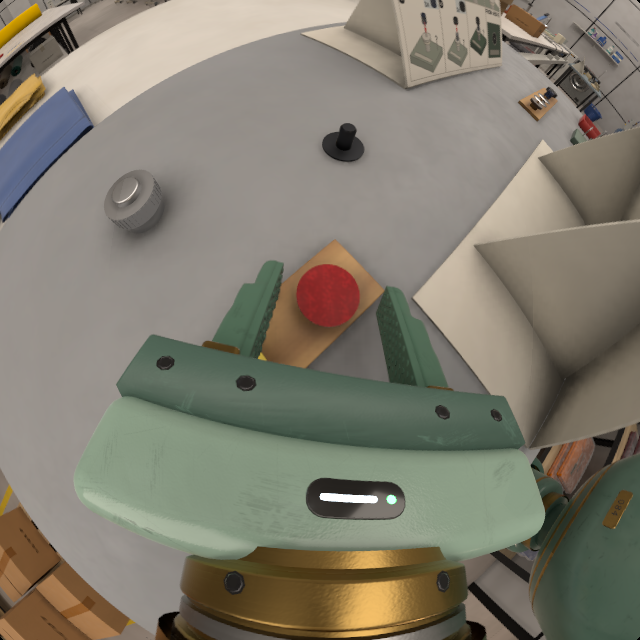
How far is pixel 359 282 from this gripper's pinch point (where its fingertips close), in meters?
0.035

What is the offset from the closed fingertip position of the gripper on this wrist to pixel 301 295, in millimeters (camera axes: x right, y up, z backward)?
(-18, -3, -5)

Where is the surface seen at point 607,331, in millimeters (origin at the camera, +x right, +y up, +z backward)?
(222, -9, -125)

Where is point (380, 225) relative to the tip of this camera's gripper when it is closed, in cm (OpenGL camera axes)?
(4.0, 5.5, -4.5)

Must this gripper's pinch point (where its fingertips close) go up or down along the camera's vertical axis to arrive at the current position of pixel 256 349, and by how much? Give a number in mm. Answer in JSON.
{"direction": "down", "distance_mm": 28}

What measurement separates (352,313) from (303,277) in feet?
0.117

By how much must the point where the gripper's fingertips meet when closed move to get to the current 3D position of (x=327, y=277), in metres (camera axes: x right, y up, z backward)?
(-0.002, 0.008, -0.009)

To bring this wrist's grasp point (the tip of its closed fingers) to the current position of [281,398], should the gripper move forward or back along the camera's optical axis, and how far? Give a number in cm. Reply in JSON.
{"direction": "back", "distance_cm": 9.3}

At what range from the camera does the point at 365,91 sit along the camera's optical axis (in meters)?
0.224

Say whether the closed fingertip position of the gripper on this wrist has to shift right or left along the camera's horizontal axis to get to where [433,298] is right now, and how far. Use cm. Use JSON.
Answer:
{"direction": "right", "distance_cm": 7.8}

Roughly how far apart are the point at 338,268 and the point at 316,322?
0.036 meters

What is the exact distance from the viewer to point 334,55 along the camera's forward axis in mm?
234

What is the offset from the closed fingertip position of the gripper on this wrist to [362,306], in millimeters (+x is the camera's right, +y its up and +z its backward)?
(21, -9, -25)

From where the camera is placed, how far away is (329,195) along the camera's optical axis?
0.642 ft

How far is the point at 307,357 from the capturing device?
0.168 meters

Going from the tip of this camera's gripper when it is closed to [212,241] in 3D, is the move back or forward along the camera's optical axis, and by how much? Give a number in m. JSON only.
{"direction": "forward", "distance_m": 0.027}

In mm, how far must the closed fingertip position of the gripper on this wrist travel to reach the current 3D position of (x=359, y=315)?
34

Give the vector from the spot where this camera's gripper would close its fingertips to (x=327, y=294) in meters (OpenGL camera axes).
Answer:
(-0.003, -0.003, -0.007)

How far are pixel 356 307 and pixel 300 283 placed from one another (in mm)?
36

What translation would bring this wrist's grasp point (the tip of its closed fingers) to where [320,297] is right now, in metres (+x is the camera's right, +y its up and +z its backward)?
(-0.007, -0.004, -0.006)
